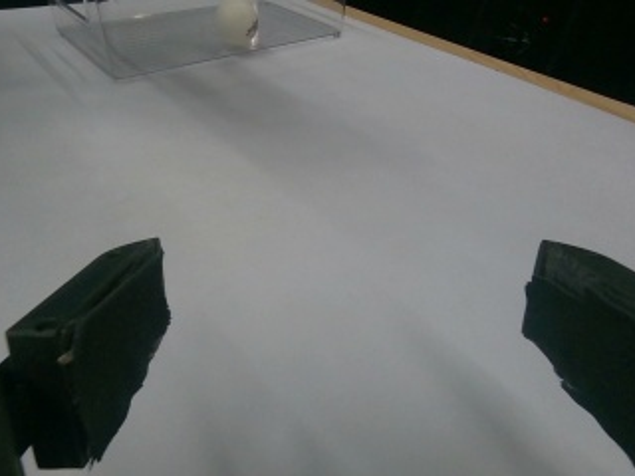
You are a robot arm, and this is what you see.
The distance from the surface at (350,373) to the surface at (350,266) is 56mm.
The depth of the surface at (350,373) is 160mm.
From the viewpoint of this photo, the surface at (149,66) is 356mm away.
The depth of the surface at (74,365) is 57mm.
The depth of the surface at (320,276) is 196mm.
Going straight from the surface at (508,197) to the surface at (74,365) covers 251mm.
